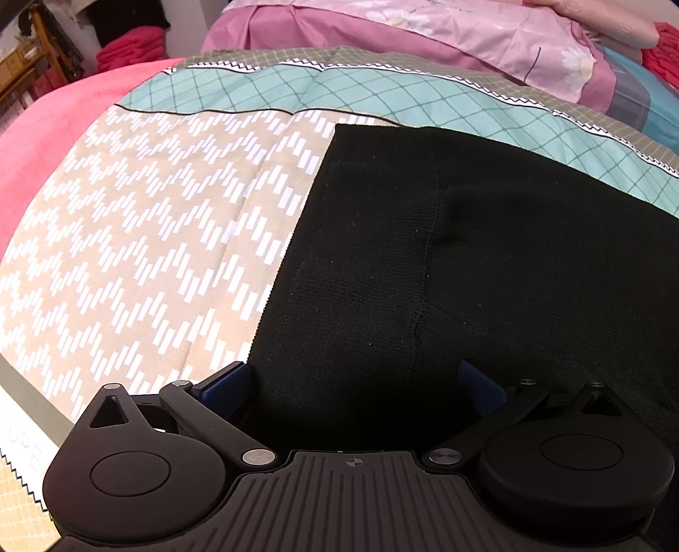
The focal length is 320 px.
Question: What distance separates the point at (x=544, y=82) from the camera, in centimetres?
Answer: 51.3

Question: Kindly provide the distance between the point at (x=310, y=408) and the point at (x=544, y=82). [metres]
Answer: 0.798

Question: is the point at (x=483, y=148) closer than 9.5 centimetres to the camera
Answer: Nope.

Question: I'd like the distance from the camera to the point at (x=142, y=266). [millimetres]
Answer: 178

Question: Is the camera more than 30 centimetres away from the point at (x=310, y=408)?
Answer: Nope.

